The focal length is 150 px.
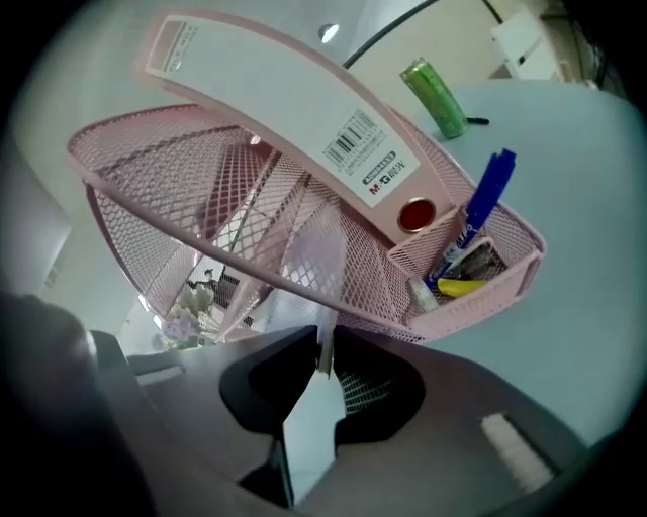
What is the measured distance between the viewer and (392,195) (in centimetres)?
9.1

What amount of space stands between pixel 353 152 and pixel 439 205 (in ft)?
0.233

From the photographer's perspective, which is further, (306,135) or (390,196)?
(390,196)

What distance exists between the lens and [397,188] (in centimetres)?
8.7

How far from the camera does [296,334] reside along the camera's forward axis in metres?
0.085

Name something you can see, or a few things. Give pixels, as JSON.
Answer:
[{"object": "pink wire-mesh desk organizer", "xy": [183, 193]}]

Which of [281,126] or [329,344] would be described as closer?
[281,126]

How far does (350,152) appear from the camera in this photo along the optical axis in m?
0.075

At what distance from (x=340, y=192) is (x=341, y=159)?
20mm

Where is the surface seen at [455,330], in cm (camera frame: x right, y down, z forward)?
(11.1, 6.8, 9.7)

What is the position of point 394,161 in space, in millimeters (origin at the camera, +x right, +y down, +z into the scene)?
(40, -52, 76)

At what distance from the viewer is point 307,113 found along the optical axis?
0.061 meters

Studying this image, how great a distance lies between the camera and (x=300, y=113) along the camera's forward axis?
0.061m

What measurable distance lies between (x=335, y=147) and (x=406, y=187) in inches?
2.00

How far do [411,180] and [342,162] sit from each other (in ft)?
0.148

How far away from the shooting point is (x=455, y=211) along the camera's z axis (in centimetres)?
8.3

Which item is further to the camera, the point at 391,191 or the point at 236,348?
the point at 391,191

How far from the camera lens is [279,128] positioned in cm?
6.5
